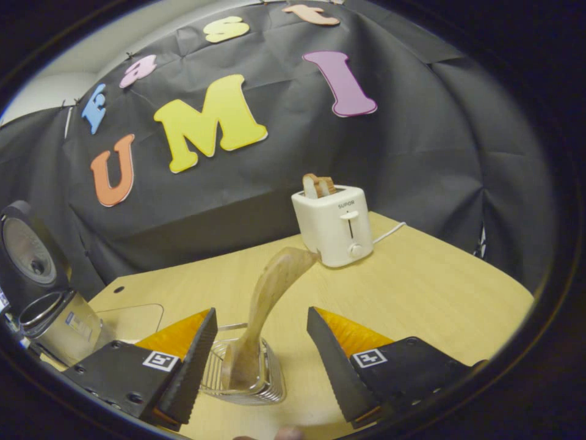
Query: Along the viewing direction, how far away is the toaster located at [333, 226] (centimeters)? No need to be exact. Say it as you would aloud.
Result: thirty-eight centimetres
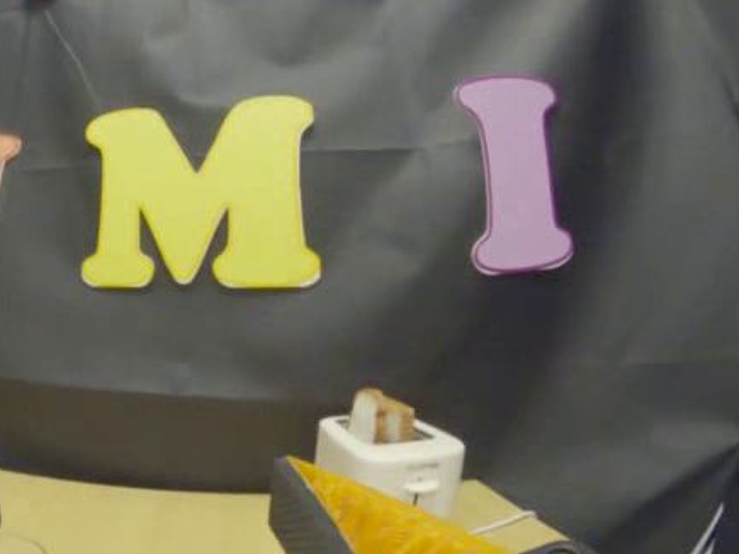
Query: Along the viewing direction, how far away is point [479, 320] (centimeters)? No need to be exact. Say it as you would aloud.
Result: seventy-three centimetres
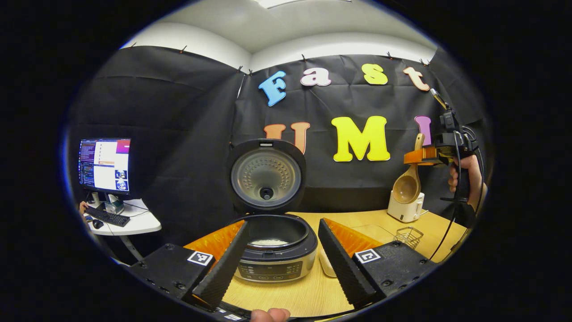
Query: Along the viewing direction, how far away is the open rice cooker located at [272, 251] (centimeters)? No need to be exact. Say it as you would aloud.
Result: twenty-two centimetres
